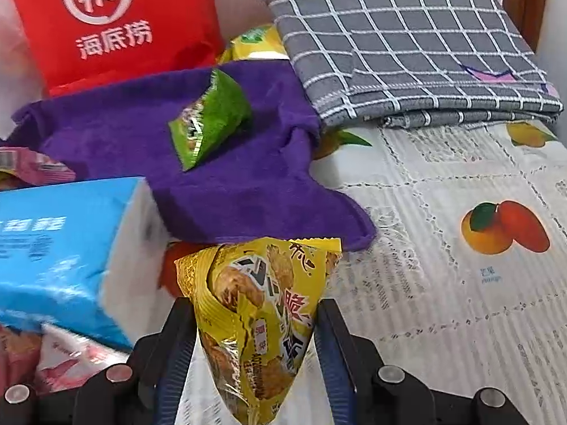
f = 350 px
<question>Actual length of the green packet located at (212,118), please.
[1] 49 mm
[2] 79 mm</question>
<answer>2</answer>
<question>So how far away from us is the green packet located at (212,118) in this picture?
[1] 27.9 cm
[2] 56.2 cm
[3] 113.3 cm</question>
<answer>1</answer>
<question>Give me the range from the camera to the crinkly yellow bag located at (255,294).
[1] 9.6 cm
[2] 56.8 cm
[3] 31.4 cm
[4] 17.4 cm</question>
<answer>1</answer>
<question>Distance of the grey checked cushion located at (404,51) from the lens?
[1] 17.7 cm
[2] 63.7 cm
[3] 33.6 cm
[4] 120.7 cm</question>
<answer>3</answer>
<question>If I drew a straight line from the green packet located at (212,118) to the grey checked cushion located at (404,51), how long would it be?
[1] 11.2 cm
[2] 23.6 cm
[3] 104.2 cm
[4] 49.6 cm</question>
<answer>2</answer>
